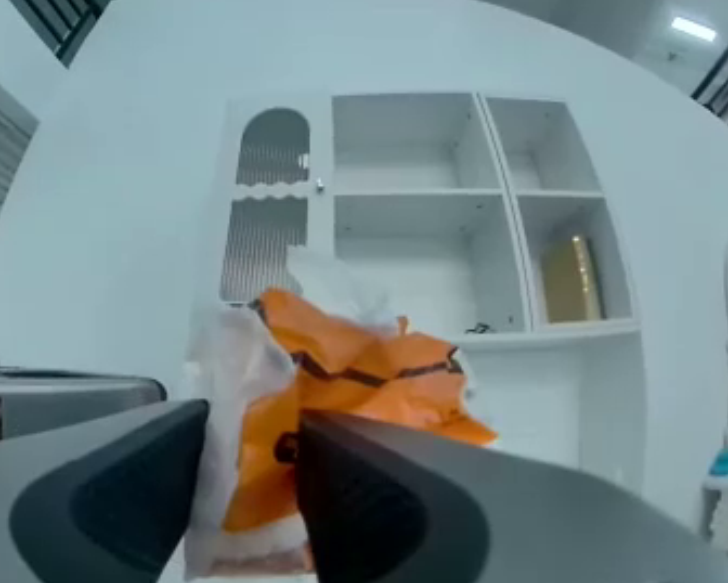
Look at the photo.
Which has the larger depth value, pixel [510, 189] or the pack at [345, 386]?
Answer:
pixel [510, 189]
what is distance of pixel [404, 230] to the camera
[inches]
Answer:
35 in
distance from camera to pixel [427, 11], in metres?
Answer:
1.18 m
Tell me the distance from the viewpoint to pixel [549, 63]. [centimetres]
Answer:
110 cm
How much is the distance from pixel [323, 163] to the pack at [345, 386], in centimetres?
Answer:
67 cm
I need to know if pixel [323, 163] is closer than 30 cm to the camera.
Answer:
no
